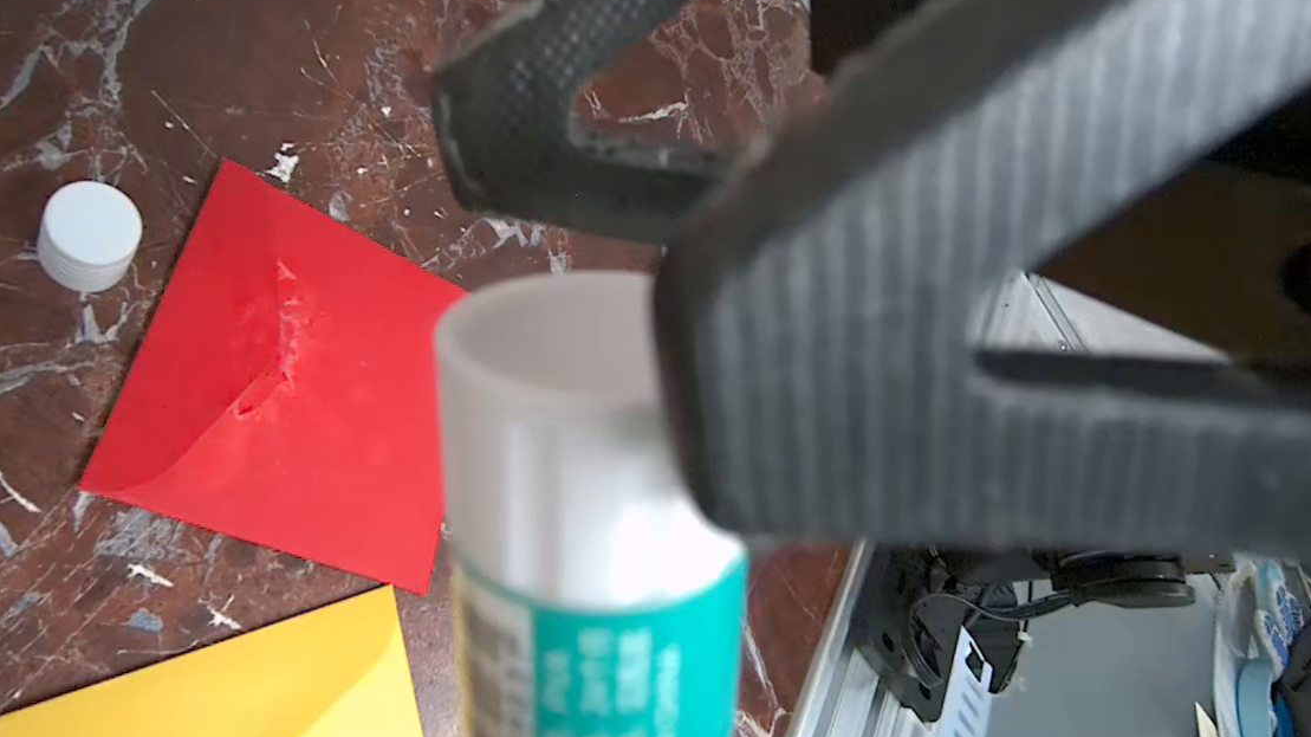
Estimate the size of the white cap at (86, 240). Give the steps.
Actual size ~ 3.0 cm
Endpoints: (68, 289), (107, 185)
Apparent size = sqrt((107 - 68)**2 + (289 - 185)**2) = 111 px
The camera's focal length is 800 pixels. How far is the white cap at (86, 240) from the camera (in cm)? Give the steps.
Depth = focal length * actual size / apparent size = 800 * 3.0 / 111 = 21.6 cm
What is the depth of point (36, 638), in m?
0.207
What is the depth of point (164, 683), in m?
0.219
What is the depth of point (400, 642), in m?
0.263
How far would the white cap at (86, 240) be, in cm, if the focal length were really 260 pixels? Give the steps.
Depth = focal length * actual size / apparent size = 260 * 3.0 / 111 = 7.0 cm
